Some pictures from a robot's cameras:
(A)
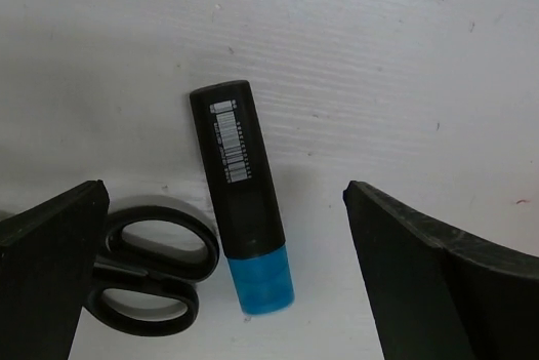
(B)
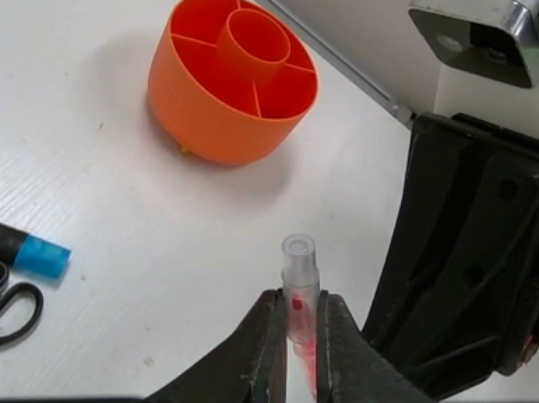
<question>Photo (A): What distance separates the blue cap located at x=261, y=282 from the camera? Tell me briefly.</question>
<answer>About 17.2 centimetres from the camera.</answer>
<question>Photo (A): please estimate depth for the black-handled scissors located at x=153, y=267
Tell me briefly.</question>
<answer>I'd estimate 17.5 centimetres.</answer>
